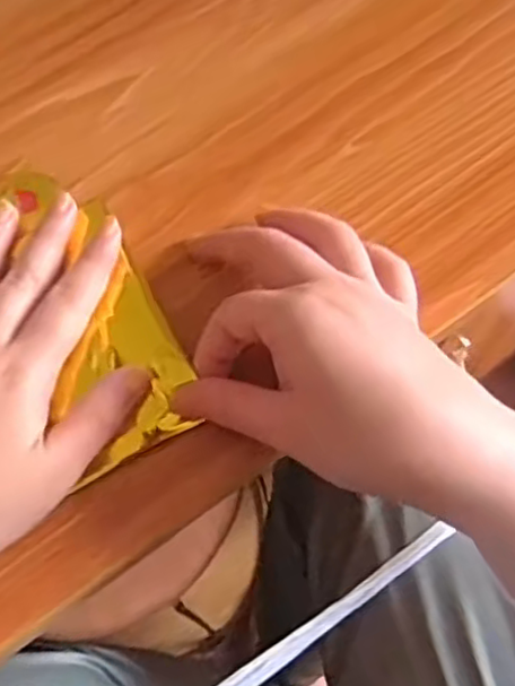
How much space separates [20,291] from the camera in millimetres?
341

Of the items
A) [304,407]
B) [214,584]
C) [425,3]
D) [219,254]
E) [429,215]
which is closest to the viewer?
[304,407]

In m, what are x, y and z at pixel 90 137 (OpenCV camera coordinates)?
(-0.082, -0.101, 0.393)

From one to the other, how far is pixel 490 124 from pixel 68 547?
0.285 m

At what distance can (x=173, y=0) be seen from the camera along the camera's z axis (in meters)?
0.415

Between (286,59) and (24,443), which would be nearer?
(24,443)

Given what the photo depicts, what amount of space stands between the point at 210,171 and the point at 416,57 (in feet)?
0.410

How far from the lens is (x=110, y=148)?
390 millimetres

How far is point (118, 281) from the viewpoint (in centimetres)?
35.5

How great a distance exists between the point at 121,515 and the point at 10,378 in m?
0.074

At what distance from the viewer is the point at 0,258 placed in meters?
0.357

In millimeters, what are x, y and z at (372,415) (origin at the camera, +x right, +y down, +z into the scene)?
(41, 26, 281)

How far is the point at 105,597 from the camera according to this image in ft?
1.989

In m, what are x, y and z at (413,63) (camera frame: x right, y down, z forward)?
(0.081, -0.144, 0.412)

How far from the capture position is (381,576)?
523 mm

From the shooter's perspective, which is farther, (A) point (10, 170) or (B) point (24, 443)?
(A) point (10, 170)

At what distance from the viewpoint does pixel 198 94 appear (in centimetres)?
40.0

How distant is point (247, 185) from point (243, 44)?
0.078 meters

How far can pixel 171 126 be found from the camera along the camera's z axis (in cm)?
39.5

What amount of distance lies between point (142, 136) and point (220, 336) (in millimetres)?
126

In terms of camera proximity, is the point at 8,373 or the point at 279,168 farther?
the point at 279,168

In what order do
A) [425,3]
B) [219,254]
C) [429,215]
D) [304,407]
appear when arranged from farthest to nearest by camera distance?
[425,3] → [429,215] → [219,254] → [304,407]

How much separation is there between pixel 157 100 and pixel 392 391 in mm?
206
